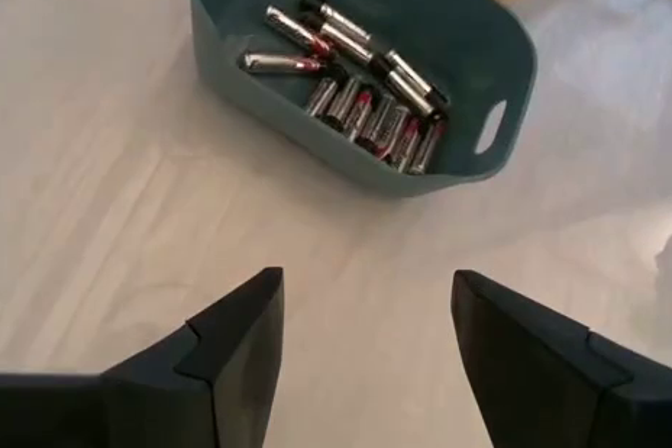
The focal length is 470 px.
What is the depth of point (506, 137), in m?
0.21
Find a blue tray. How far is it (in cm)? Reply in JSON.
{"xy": [281, 105], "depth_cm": 19.7}
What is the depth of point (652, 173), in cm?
32.4
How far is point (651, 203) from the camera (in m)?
0.31
